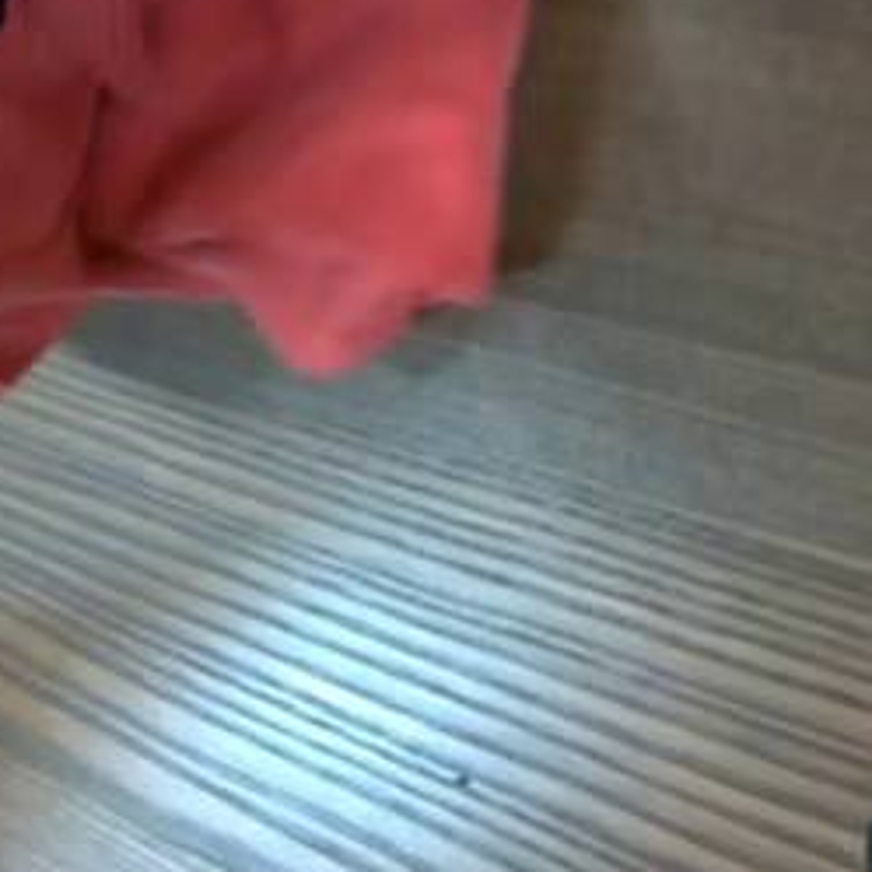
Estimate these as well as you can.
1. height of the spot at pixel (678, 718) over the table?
It's 0.00 m up.
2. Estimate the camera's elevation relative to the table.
It's 0.24 m up.
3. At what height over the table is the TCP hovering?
The tips are 0.17 m up.
